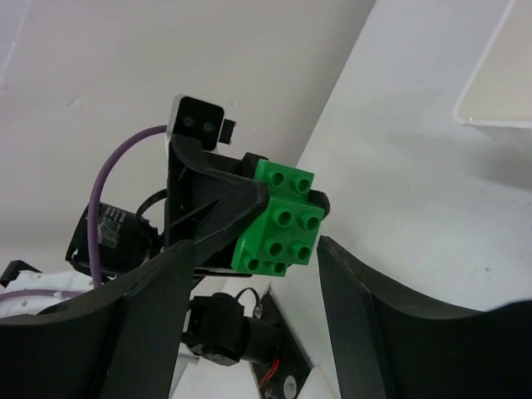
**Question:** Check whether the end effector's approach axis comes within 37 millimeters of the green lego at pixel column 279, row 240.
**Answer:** Yes.

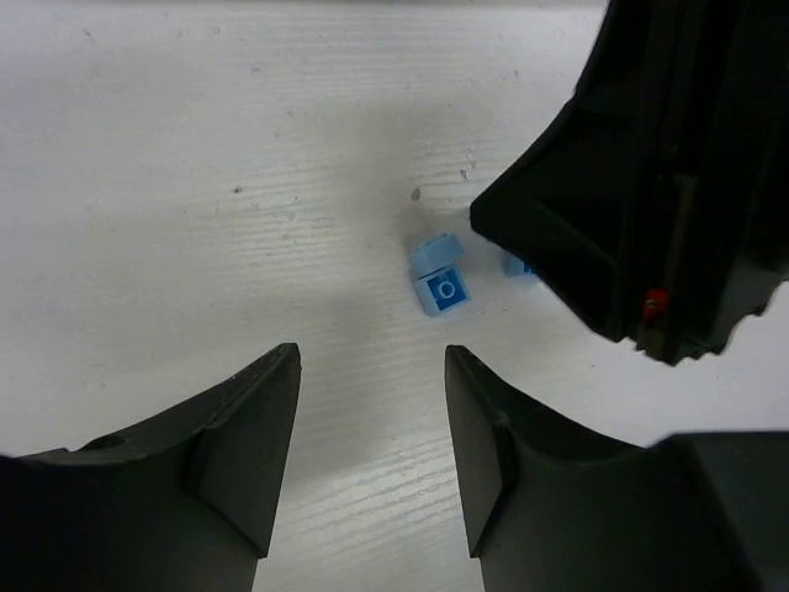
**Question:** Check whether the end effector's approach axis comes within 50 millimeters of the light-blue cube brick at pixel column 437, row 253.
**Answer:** Yes.

